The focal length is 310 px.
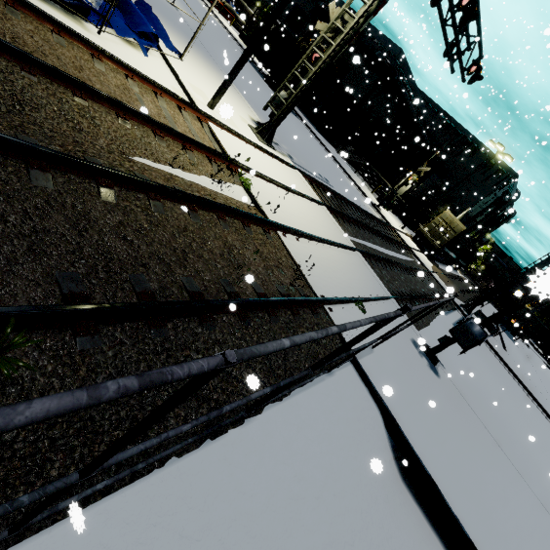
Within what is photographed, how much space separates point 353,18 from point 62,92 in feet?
31.1

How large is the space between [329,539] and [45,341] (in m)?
3.41

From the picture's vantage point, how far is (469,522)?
17.1 ft

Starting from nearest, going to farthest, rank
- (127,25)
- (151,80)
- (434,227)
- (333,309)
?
(333,309), (151,80), (127,25), (434,227)

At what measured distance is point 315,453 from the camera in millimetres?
3934

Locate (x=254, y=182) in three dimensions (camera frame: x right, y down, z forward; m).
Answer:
(-0.56, -2.49, 8.30)

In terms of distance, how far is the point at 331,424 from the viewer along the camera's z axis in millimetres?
4504

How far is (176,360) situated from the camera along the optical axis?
3.20 m

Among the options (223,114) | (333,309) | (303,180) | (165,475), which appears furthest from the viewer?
(303,180)

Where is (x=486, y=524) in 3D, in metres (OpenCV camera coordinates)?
(3.66, 4.30, 5.56)

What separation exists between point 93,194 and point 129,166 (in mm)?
1286

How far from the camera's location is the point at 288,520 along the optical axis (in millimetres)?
3150

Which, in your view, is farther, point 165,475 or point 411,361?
point 411,361

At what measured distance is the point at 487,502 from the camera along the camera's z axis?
6.10 m

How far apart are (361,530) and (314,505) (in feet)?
2.86

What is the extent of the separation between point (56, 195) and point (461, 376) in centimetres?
1343

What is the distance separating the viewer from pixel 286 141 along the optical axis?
689 inches

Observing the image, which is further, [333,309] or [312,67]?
[312,67]

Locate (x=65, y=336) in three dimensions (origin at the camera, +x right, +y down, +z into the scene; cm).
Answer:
(-172, 50, 258)

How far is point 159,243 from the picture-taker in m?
4.15

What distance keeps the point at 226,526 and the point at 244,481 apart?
0.40 metres

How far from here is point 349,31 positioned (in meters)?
9.92

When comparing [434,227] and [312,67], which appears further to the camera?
[434,227]
